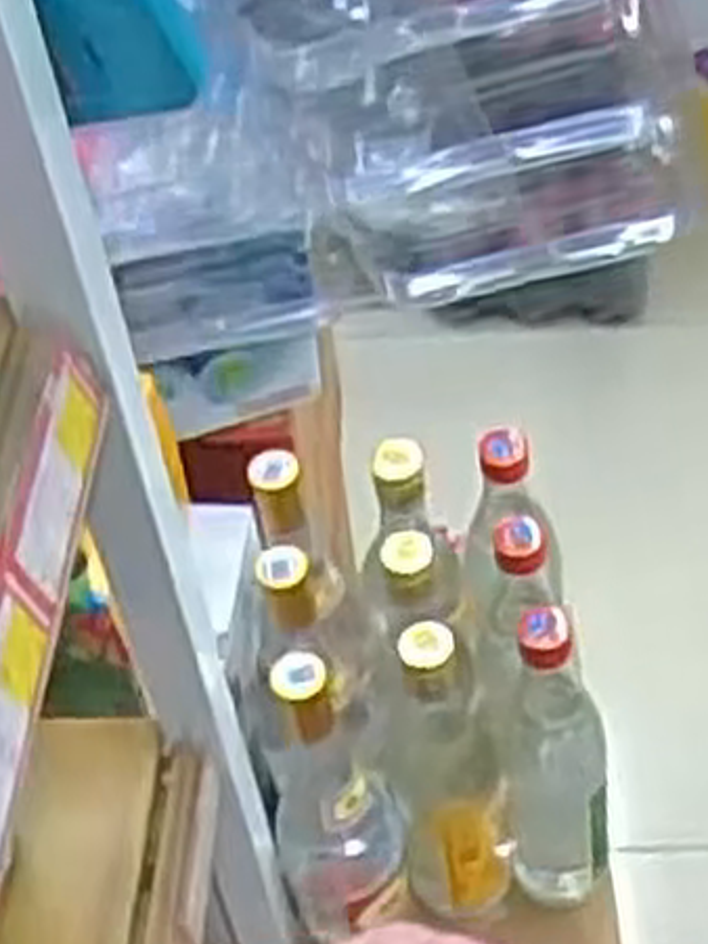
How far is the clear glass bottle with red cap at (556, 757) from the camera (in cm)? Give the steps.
Edges: (552, 605), (560, 909)
True span ≈ 18.2 cm
Apparent span = √((560 − 552)² + (909 − 605)²) = 304 px
Focal length ≈ 1650 px
Distance = focal length × true span / apparent span = 1650 × 18.2 / 304 = 98.8 cm
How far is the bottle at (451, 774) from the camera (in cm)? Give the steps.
Edges: (427, 619), (468, 929)
True span ≈ 18.7 cm
Apparent span = √((468 − 427)² + (929 − 619)²) = 313 px
Distance = focal length × true span / apparent span = 1650 × 18.7 / 313 = 98.6 cm
